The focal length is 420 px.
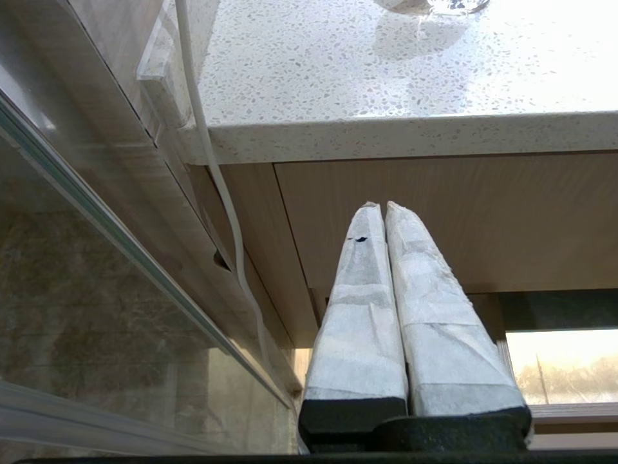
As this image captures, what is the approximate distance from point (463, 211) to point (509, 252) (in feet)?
0.416

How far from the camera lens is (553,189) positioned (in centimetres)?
38.0

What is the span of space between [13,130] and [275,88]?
152 mm

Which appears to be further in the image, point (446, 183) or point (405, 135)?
point (446, 183)

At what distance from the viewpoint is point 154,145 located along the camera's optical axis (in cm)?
28.5

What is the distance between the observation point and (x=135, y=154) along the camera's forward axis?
0.949 ft

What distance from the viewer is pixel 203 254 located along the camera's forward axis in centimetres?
40.2

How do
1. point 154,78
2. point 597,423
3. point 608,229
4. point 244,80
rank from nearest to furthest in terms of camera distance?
point 154,78, point 244,80, point 608,229, point 597,423

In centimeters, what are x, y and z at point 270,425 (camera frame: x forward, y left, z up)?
(71.9, 6.6, -33.5)

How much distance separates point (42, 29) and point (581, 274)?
24.94 inches

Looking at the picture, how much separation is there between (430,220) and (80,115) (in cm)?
32.0

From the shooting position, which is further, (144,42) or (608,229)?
(608,229)

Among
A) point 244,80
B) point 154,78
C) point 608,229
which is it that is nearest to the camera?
point 154,78

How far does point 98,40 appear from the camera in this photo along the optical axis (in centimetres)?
23.1

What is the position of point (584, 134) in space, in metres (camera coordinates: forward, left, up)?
(0.289, -0.204, 0.072)

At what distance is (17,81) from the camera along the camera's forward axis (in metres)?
0.224

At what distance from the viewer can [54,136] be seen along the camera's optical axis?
249mm

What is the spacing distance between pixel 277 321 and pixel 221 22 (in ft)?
1.502

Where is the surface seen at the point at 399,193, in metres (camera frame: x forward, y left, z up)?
(0.390, -0.087, 0.036)

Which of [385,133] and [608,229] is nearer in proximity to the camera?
[385,133]

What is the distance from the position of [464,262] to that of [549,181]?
17.3cm

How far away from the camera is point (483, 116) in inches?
10.83

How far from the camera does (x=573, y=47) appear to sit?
0.294 metres
